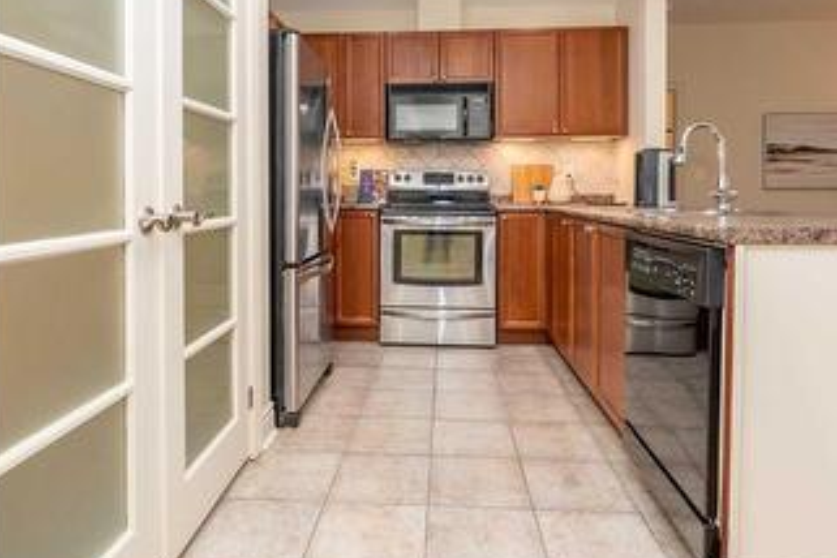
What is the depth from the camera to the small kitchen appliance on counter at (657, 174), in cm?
283.3
